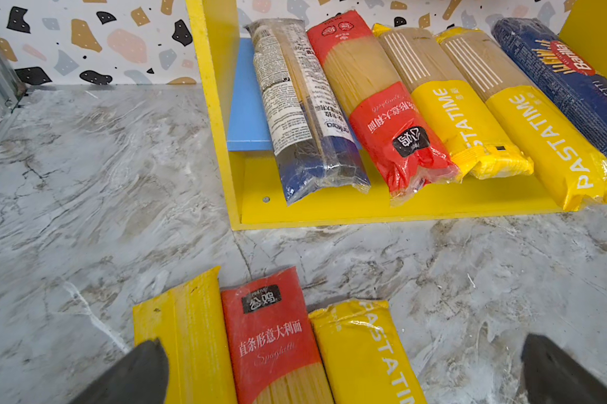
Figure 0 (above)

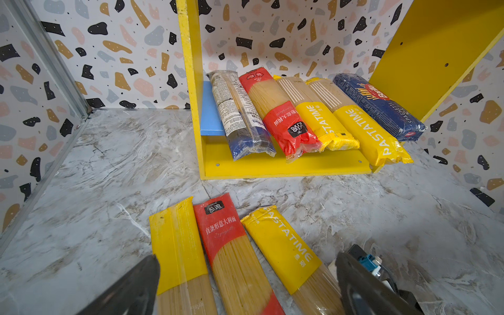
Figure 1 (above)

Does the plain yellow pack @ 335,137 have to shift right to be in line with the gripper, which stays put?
No
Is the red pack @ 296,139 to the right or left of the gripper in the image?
Right
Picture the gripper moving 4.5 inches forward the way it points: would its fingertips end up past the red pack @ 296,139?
No
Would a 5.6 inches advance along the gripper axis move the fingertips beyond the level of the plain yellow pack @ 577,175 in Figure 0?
No
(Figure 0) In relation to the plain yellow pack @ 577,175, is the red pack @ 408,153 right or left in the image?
Left
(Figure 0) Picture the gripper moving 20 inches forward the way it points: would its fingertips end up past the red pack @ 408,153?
Yes
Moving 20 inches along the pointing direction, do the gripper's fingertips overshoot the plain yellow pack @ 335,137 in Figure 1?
Yes
